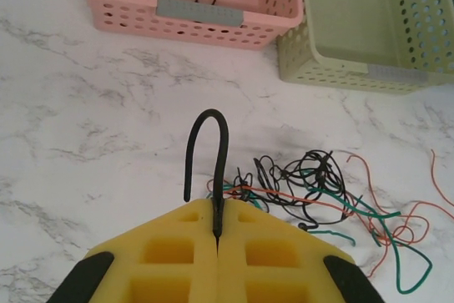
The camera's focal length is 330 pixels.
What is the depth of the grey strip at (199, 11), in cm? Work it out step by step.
Physical size: about 7.9 cm
Opposite edges: (157, 5), (243, 19)
Size in the image = sqrt((243 - 157)^2 + (19 - 5)^2) = 87 px
Depth = focal length * physical size / size in the image = 330 * 7.9 / 87 = 30.0 cm
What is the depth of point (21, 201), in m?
0.283
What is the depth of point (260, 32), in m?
0.344
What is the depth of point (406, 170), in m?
0.411
